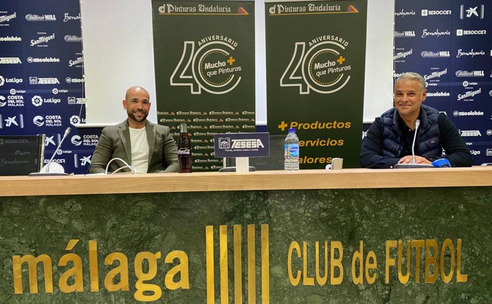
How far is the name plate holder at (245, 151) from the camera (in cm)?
136.1
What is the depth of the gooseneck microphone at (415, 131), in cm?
171.1
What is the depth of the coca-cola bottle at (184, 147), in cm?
189.3
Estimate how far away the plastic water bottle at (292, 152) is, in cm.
145.2
